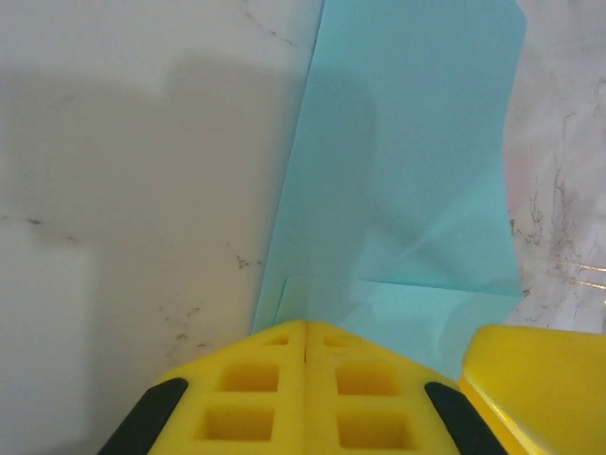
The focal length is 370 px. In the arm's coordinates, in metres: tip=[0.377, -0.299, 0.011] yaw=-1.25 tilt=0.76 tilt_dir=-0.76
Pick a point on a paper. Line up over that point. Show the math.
Paper: pixel (392, 201)
Going straight down, the gripper lands at: (305, 341)
Offset right in the picture ≈ 0.031 m
Offset up in the picture ≈ 0.034 m
Picture right, in the arm's axes = (cos(yaw), sin(yaw)) = (cos(-1.25), sin(-1.25)) = (0.315, -0.949)
Picture up, in the arm's axes = (-sin(yaw), cos(yaw)) = (0.949, 0.315)
Move = offset right × picture right + offset up × picture up = 0.031 × (0.315, -0.949) + 0.034 × (0.949, 0.315) = (0.042, -0.019) m
New position = tip + move = (0.377, -0.299) + (0.042, -0.019) = (0.419, -0.318) m
Distance to move = √(0.042² + (-0.019)²) = 0.046 m
Lined up already (within 0.02 m)? 0.046 ≥ 0.02, so no
